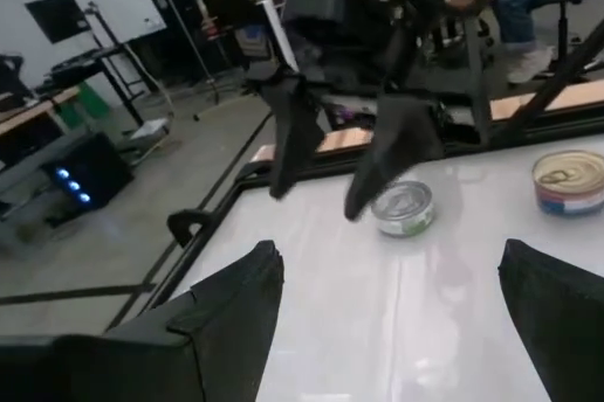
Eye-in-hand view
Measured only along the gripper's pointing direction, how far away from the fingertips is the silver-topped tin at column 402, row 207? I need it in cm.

Around 38.3 cm.

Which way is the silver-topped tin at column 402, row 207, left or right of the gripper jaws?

Right.

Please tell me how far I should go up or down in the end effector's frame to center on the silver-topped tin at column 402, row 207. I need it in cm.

13.6 cm down.

